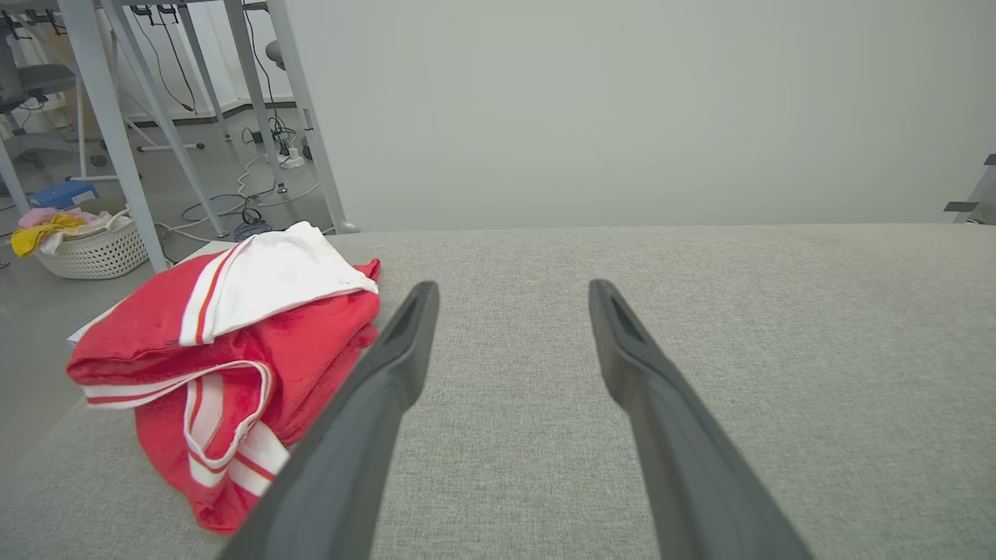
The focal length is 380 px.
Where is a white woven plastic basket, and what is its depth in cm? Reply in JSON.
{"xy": [98, 257], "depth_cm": 98.9}
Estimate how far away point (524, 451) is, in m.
0.22
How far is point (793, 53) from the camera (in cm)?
52.0
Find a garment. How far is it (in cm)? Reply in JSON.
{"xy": [222, 352], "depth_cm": 23.7}
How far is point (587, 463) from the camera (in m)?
0.22
